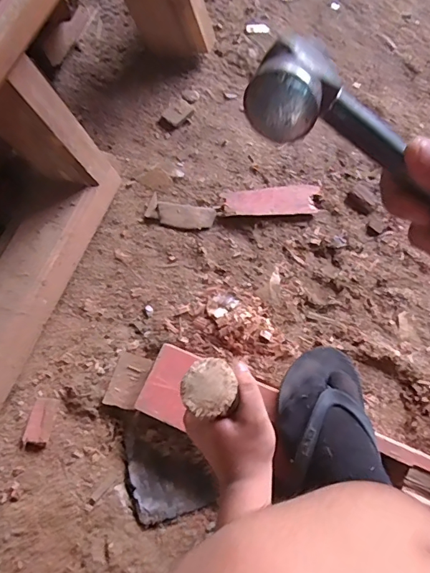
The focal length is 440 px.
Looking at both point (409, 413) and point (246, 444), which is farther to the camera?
point (409, 413)

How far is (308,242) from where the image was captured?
2.312 ft

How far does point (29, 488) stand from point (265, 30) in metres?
0.863

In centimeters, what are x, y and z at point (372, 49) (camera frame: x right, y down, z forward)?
(29.0, -43.7, 82.0)

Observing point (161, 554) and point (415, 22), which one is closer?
point (161, 554)

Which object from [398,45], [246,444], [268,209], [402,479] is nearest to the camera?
[246,444]

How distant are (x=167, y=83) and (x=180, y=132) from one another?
105 millimetres

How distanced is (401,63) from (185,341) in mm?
636

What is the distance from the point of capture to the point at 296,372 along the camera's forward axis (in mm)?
579

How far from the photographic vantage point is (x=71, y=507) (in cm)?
59.1

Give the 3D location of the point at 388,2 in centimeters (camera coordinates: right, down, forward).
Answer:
(33.2, -54.3, 85.0)

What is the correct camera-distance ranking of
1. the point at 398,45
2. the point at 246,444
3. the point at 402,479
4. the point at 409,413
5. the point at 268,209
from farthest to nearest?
the point at 398,45 → the point at 268,209 → the point at 409,413 → the point at 402,479 → the point at 246,444

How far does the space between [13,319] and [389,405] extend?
53.0 cm

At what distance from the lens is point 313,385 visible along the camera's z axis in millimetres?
549

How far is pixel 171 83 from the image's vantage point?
79.4 cm

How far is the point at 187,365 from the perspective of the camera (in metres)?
0.610

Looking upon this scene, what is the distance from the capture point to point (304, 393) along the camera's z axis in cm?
54.4

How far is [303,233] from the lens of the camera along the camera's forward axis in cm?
71.0

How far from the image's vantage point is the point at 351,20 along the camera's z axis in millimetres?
835

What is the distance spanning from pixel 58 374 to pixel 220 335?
244 mm

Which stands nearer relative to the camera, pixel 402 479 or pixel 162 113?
pixel 402 479

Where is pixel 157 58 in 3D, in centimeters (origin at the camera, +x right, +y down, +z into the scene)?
(-10.5, -41.5, 80.7)

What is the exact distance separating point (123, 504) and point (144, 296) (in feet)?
0.956
